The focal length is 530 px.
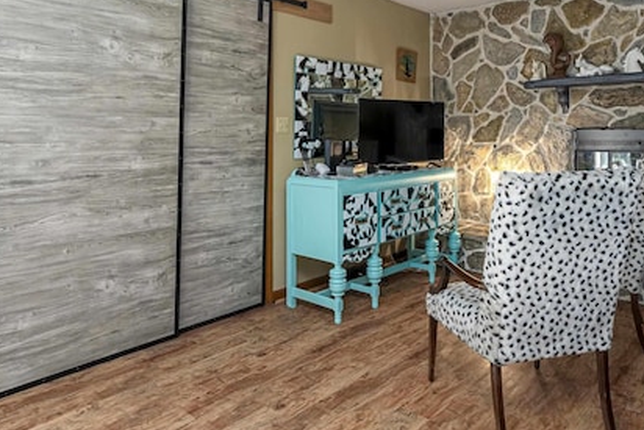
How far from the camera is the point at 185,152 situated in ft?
10.4

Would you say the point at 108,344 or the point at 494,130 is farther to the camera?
the point at 494,130

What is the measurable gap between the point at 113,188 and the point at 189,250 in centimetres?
62

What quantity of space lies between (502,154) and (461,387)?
2664 mm

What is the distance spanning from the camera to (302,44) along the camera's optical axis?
381 cm

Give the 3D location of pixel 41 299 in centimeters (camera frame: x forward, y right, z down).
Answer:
(268, -133, 40)

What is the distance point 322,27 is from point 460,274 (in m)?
2.41

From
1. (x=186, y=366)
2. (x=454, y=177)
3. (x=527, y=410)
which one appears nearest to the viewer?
(x=527, y=410)

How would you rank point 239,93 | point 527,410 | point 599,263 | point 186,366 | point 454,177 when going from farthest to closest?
point 454,177, point 239,93, point 186,366, point 527,410, point 599,263

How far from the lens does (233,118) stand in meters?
3.41

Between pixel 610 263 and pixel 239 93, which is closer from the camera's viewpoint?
pixel 610 263

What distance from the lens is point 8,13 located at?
96.3 inches

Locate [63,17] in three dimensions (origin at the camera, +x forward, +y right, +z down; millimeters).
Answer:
(2604, -1211, -932)

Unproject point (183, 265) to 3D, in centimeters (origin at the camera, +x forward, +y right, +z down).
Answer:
(327, -81, 29)

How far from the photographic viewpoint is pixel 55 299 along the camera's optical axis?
2.73 metres

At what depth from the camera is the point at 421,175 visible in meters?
4.03

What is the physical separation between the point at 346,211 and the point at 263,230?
0.61 m

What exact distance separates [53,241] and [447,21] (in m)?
3.85

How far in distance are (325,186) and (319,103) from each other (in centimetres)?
75

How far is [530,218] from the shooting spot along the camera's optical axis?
184 cm

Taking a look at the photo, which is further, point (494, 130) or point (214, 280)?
point (494, 130)

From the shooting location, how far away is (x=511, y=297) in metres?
1.93

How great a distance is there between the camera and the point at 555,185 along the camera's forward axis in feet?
6.01
